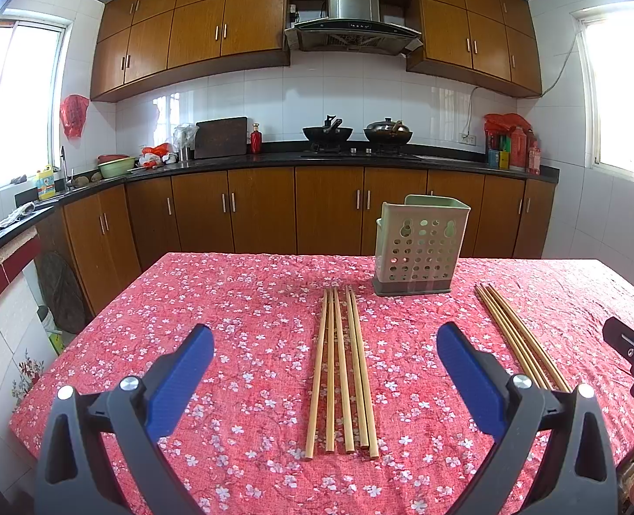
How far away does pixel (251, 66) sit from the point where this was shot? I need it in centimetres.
approximately 154.4 cm
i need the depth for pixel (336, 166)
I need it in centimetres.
approximately 138.6 cm
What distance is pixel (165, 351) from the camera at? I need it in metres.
approximately 0.274 m
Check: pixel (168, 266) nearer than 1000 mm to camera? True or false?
true
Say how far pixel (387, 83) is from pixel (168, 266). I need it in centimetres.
approximately 195.0 cm
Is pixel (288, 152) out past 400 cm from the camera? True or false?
false
